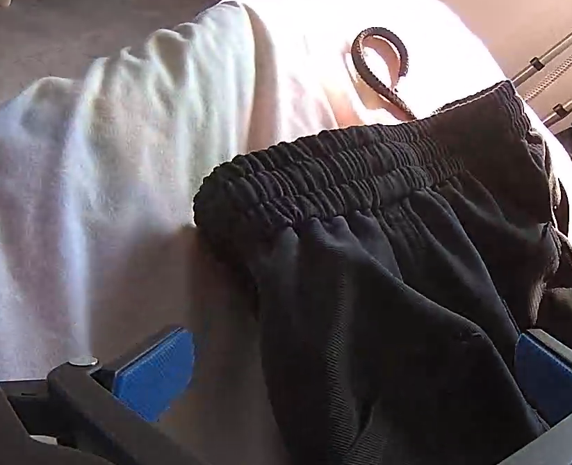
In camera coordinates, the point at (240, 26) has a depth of 345mm.
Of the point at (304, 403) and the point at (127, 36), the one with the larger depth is the point at (127, 36).
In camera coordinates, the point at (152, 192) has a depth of 235mm.
